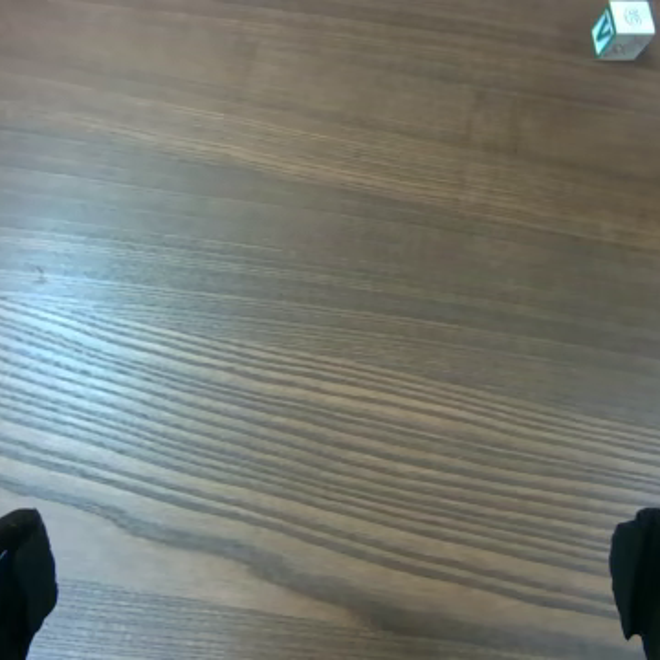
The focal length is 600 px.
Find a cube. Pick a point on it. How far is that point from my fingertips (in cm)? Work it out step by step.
Where the fingertips would meet: at (336, 541), depth ≈ 9.5 cm
Cube: at (624, 28), depth ≈ 42.8 cm
Forward = object depth − fingertip depth = 42.8 − 9.5 = 33.3 cm
Right of the fingertips ≈ 20.5 cm
Down from the fingertips ≈ -25.3 cm
Distance = √(forward² + right² + down²) = √(33.3² + 20.5² + (-25.3)²) = 46.6 cm
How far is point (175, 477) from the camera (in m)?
0.349
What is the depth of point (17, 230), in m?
0.380
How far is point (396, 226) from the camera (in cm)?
40.3
